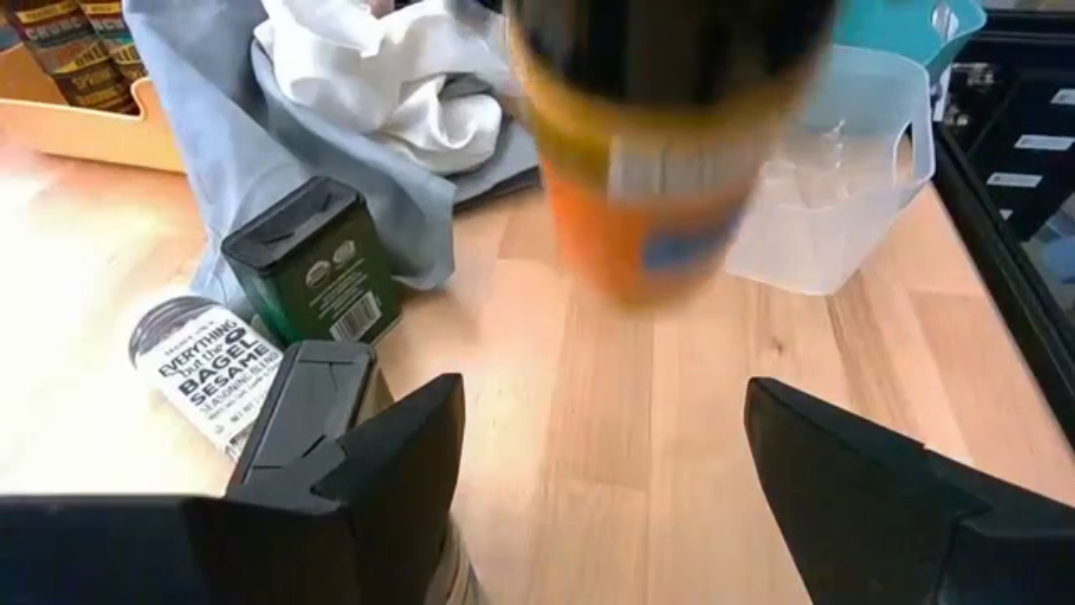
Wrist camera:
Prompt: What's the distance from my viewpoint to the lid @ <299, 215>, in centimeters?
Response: About 23 centimeters

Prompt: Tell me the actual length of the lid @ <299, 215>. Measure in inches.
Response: About 2 inches

